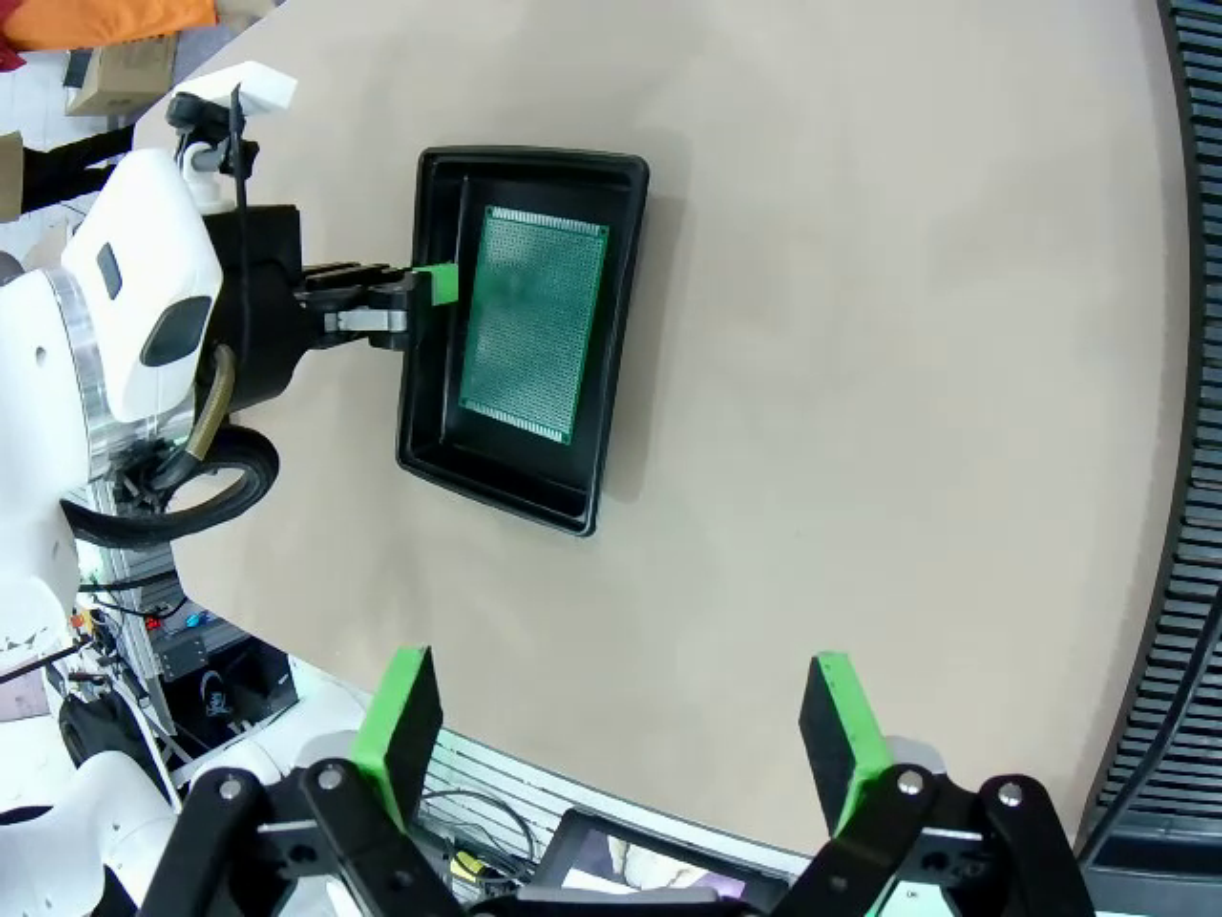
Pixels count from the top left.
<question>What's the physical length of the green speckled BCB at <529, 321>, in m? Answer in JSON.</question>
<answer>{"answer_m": 0.118}</answer>
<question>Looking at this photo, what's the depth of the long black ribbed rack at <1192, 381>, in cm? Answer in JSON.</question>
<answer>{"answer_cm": 19.9}</answer>
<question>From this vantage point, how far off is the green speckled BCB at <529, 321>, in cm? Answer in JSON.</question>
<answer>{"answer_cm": 36.1}</answer>
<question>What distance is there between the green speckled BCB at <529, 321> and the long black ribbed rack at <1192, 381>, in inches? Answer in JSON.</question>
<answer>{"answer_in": 12.7}</answer>
